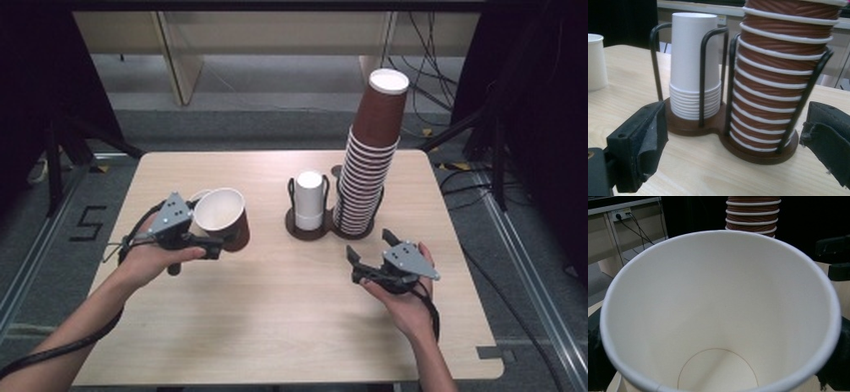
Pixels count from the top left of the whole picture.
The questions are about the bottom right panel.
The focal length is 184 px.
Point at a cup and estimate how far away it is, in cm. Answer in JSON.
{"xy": [718, 307], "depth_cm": 13.9}
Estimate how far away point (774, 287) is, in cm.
9.8
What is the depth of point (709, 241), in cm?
11.4
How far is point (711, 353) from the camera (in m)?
0.156
